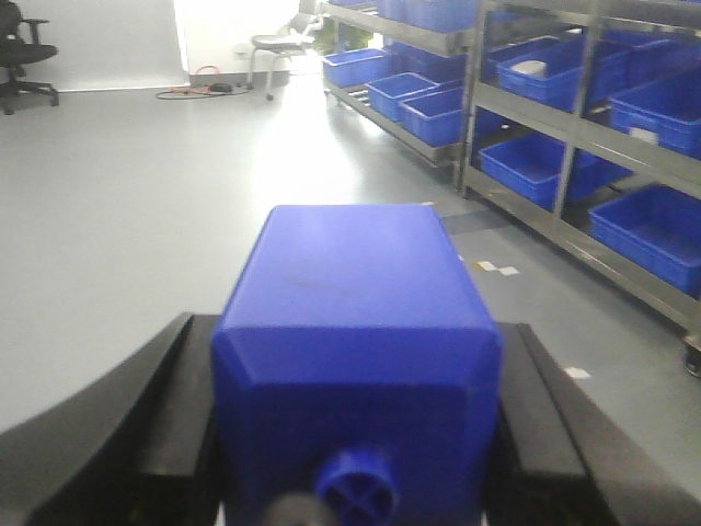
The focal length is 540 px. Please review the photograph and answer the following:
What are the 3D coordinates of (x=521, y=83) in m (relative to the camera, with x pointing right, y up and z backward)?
(0.705, 0.598, -2.162)

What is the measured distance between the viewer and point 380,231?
10.9 cm

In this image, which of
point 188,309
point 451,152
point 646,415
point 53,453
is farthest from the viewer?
point 451,152

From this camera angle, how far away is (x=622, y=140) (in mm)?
1775

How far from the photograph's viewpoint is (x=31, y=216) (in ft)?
8.078

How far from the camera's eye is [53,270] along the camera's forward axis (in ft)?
6.773

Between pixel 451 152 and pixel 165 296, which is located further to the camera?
pixel 451 152

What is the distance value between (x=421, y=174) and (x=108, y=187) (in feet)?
5.211

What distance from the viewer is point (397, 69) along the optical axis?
12.822 feet

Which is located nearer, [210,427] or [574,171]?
[210,427]

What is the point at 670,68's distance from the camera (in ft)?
6.827

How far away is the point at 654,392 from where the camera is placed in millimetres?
1530

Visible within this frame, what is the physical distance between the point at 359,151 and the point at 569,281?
1.567 m

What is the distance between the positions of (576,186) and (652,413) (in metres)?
1.022

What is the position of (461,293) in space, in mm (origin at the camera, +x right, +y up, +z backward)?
(19, -9, -88)

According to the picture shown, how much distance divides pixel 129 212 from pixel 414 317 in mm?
2622

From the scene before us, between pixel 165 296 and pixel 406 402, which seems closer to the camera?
pixel 406 402

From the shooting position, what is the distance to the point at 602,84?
2.133 metres

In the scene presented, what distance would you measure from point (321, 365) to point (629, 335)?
1.930 metres

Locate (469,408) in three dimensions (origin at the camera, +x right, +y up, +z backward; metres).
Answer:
(0.018, -0.023, -0.075)

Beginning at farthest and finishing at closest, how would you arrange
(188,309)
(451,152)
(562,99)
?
(451,152) → (562,99) → (188,309)

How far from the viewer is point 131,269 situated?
6.818ft

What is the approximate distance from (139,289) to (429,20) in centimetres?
172.5
